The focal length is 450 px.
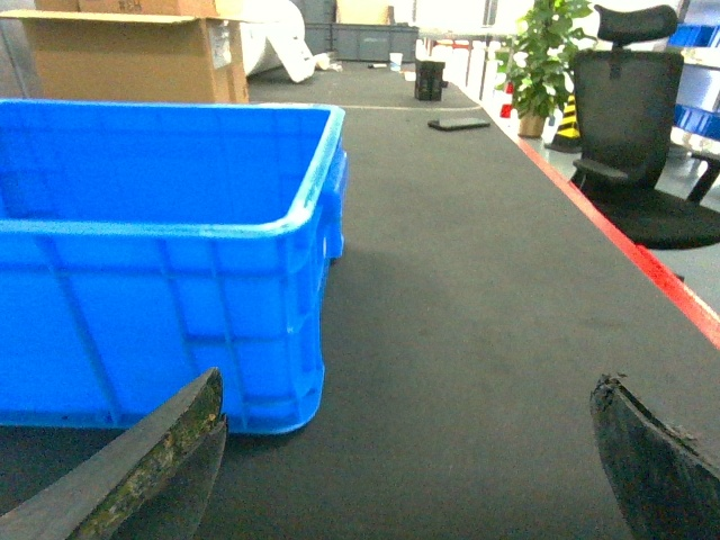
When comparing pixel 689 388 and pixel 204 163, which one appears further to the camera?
pixel 204 163

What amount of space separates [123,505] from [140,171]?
1.805 ft

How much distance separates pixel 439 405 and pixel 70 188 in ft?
1.673

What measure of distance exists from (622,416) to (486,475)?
0.796 ft

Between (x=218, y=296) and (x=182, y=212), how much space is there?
351mm

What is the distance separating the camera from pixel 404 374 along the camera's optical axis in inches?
15.13

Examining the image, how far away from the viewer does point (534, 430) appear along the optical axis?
0.335m

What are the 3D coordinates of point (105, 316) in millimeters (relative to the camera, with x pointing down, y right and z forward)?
(22, -156, 267)

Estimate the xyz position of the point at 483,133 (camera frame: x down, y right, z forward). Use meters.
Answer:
(-0.365, 0.286, 1.133)

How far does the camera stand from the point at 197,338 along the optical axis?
0.276 m

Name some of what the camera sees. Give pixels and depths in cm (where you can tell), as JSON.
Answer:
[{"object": "black office chair", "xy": [636, 125]}, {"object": "red edge strip", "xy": [630, 253], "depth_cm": 59.4}]

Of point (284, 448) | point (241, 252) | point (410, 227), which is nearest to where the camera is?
point (241, 252)

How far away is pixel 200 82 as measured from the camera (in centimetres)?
107.1

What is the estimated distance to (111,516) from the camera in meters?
0.065

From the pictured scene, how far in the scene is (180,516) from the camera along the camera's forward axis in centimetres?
7.6

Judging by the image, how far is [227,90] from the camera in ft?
3.818

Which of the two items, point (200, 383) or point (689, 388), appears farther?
point (689, 388)

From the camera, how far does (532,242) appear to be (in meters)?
0.620
